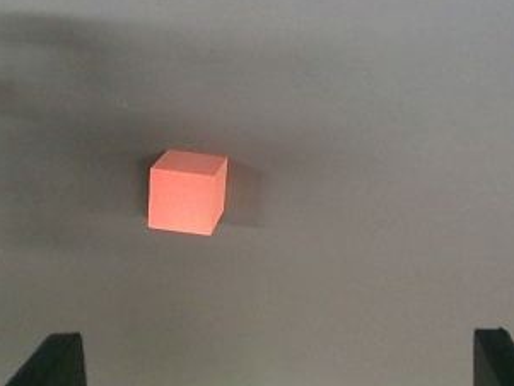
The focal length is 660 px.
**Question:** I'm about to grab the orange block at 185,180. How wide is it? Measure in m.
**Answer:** 0.069 m.

